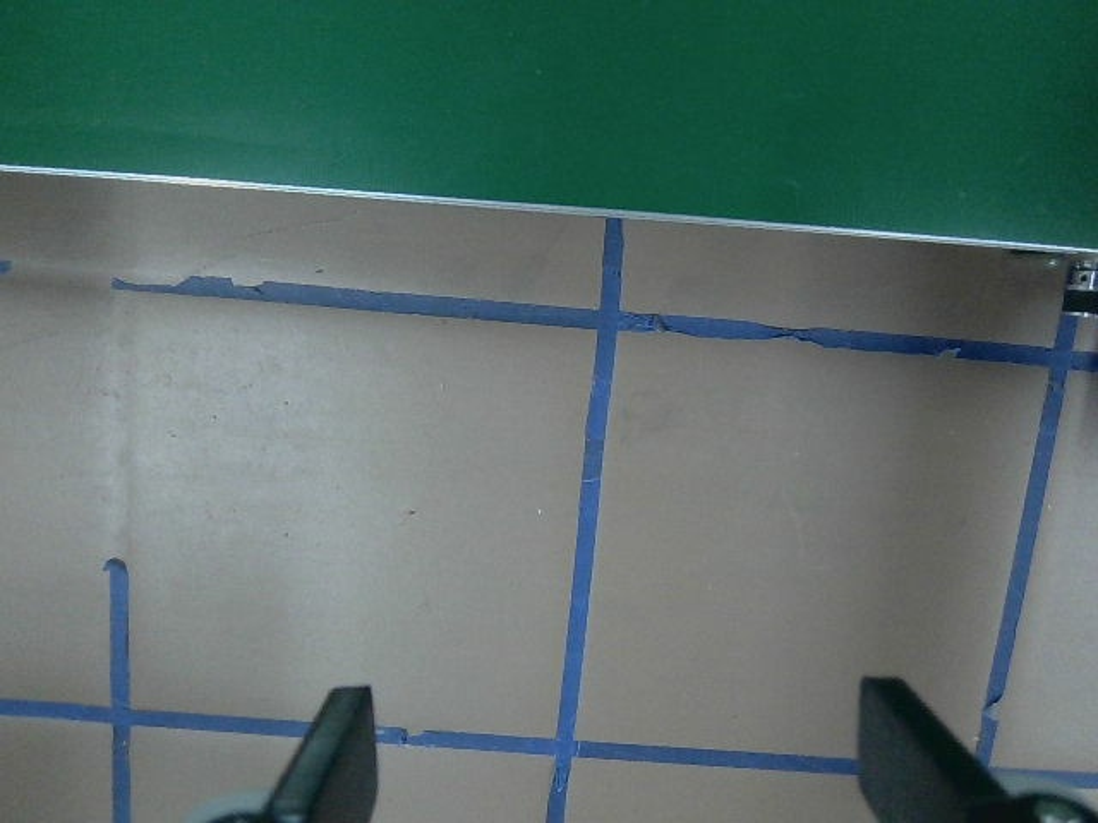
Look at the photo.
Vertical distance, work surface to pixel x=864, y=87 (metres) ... 0.068
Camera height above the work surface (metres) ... 0.408
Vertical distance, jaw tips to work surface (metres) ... 0.262
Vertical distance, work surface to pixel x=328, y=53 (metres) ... 0.066
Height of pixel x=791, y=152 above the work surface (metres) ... 0.070
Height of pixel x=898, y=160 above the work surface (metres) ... 0.070
